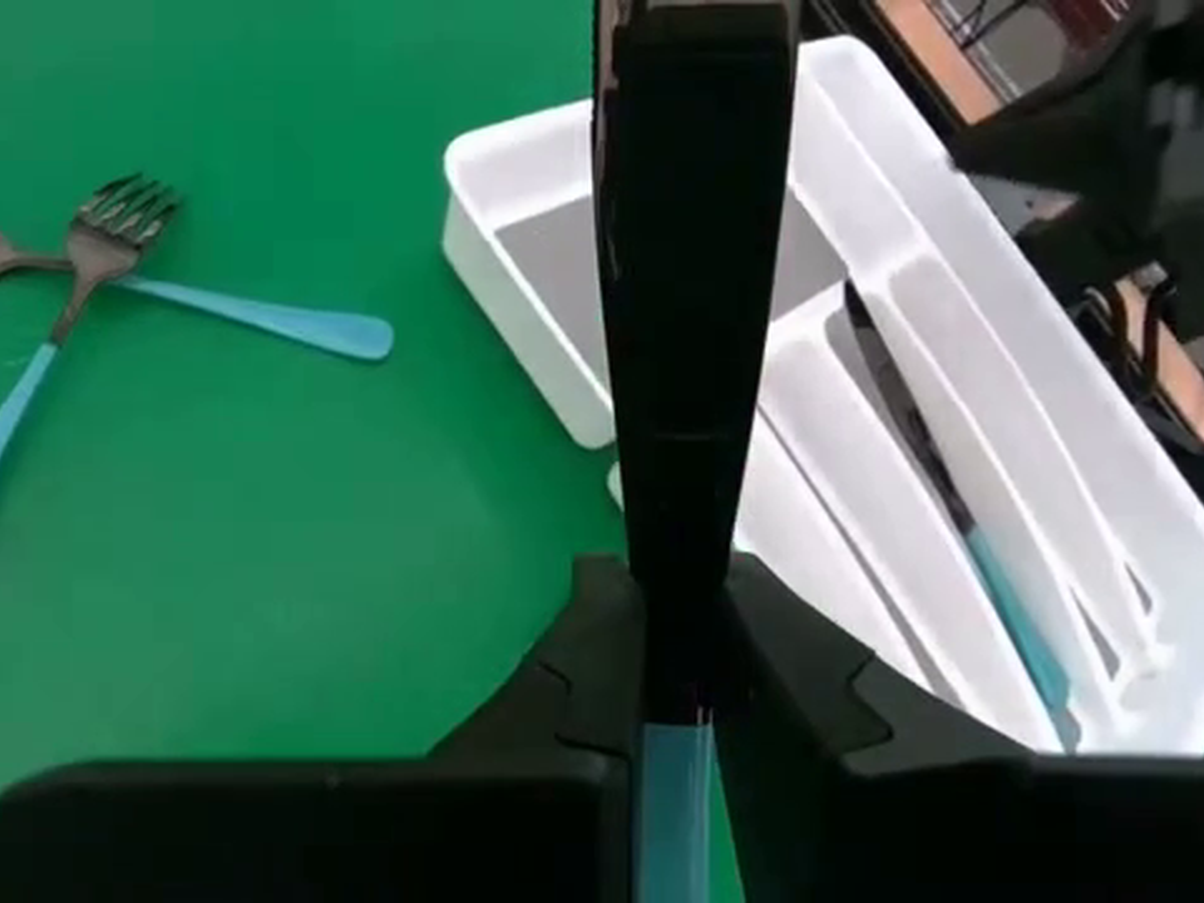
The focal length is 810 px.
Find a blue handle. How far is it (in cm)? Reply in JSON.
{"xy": [347, 334], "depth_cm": 29.4}
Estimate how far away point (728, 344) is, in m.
0.07
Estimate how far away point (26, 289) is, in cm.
25.1
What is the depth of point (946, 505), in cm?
39.5
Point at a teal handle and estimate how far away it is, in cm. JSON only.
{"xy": [1037, 655], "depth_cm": 39.2}
